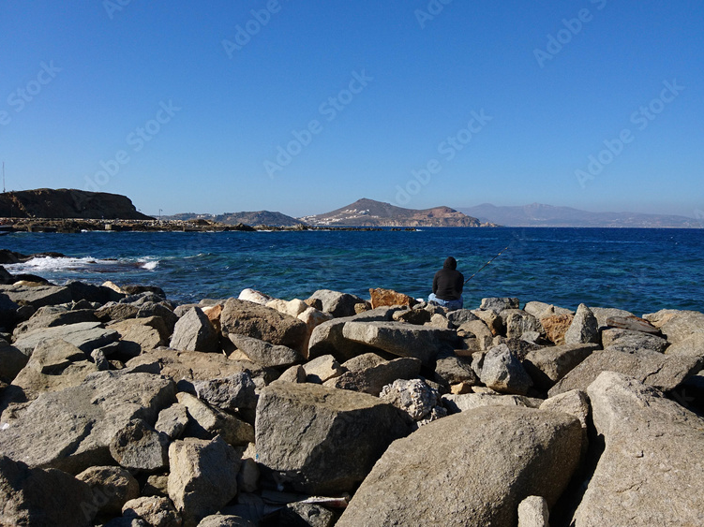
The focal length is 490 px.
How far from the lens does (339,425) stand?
10.9 feet

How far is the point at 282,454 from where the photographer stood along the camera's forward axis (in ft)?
10.9

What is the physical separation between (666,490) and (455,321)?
5.22 metres

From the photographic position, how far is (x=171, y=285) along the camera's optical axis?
65.3ft

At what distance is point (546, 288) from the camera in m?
18.0

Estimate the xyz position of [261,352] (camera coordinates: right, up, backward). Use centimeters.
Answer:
(-98, -96, -531)

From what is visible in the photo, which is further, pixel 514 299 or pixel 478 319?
pixel 514 299

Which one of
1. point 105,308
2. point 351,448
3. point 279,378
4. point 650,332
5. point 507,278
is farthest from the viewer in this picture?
point 507,278

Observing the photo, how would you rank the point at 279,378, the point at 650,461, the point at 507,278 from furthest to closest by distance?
1. the point at 507,278
2. the point at 279,378
3. the point at 650,461

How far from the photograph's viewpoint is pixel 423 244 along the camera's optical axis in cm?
5657

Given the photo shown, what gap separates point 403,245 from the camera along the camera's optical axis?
52249mm

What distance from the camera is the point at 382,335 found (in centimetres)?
494

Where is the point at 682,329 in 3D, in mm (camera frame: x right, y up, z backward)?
(4370, -881, -6262)

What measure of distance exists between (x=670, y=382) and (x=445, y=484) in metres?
2.44

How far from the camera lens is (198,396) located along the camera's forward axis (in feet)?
13.3

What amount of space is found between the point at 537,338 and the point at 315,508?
4.59m

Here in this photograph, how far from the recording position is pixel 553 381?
4.71 meters

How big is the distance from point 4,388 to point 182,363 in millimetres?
1553

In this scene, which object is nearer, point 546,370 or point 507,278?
point 546,370

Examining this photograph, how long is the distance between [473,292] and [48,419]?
14472mm

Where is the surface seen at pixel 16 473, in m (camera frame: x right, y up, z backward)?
(-1.74, -1.09, -2.62)

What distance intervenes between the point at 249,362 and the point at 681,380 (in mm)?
4018

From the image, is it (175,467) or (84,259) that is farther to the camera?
(84,259)
